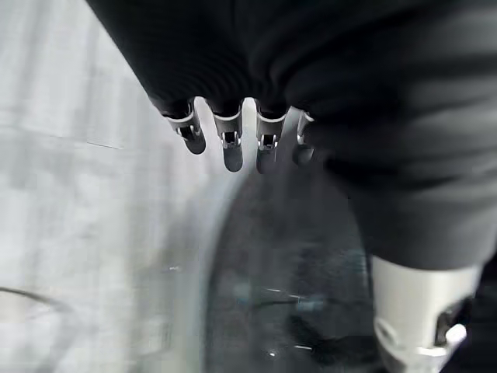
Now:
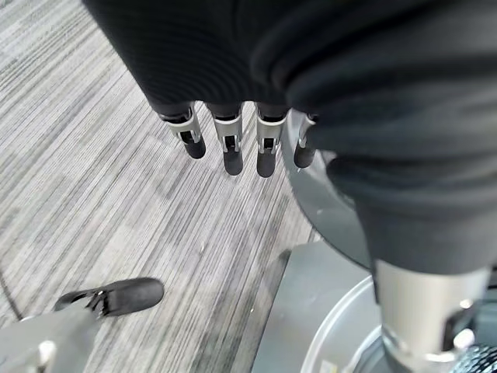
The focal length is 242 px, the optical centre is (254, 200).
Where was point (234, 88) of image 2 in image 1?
on the gripper
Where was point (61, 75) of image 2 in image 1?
out of view
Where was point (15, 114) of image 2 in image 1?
out of view
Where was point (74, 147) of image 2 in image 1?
out of view
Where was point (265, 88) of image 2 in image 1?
on the gripper
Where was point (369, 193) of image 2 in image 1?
on the gripper
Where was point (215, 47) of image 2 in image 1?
on the gripper
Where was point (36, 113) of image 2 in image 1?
out of view
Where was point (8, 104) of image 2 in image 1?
out of view
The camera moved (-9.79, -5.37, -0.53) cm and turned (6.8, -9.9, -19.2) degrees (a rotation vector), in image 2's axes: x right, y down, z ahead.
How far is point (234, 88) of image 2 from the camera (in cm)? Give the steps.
In image 1: it moves with the camera, so can't triangulate
Depth by eye ≈ 7.9 cm
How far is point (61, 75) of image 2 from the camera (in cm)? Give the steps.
In image 1: out of view, so can't triangulate
Depth by eye ≈ 56.5 cm
